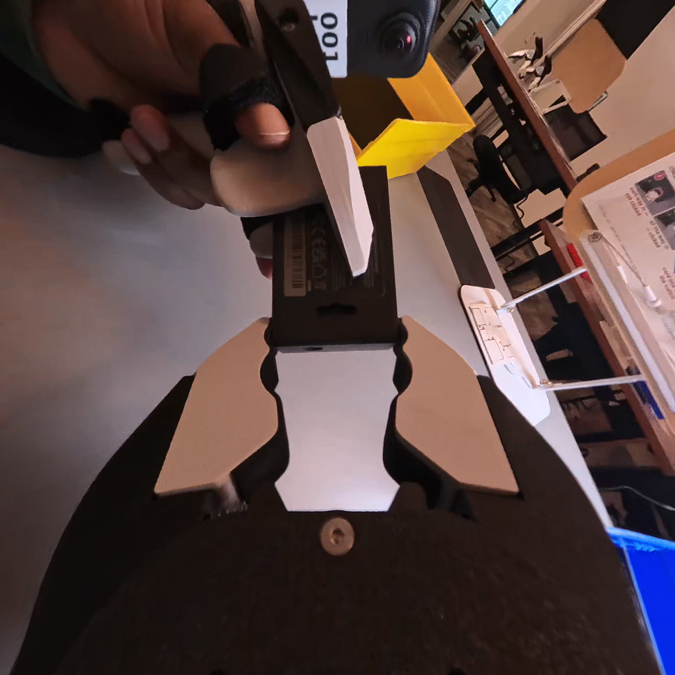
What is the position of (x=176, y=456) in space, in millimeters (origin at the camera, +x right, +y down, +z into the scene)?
(-38, 28, 67)

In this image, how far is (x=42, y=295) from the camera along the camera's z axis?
142 millimetres

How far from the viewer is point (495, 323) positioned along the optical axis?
1.474 ft

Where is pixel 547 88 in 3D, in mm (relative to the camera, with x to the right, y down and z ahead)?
(1336, -1587, 1802)

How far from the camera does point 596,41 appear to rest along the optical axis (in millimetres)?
1369

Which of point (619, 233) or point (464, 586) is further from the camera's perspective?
point (619, 233)

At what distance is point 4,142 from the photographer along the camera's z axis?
15.3cm

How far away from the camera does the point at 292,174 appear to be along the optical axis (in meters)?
0.11

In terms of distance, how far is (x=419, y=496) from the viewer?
5.9cm

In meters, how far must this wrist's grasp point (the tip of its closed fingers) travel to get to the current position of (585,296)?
1.65

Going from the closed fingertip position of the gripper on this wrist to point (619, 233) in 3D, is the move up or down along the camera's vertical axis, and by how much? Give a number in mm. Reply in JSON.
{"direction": "up", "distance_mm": 107}

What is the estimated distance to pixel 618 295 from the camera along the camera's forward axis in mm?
308

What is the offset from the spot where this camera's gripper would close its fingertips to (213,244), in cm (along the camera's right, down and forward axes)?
(-9.1, -6.1, 6.6)

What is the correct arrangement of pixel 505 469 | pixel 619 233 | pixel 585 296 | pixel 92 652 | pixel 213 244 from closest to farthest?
pixel 92 652
pixel 505 469
pixel 213 244
pixel 619 233
pixel 585 296

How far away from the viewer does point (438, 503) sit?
6.6 cm

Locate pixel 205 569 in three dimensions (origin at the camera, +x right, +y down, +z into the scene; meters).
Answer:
(-0.021, 0.037, 0.045)

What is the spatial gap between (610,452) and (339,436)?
2122 mm

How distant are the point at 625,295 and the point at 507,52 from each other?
5417 mm

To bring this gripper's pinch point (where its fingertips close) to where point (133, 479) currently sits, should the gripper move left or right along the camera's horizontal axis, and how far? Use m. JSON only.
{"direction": "left", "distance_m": 0.044}

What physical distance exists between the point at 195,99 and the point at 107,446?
170mm

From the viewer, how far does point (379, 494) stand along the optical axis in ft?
0.72

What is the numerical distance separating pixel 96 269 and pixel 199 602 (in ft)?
0.60

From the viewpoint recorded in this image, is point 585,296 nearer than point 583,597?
No

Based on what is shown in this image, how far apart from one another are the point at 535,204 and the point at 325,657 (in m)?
5.02

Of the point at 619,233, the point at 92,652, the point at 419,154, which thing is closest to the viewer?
the point at 92,652

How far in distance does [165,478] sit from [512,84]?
220.2cm

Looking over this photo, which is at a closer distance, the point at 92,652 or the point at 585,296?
the point at 92,652
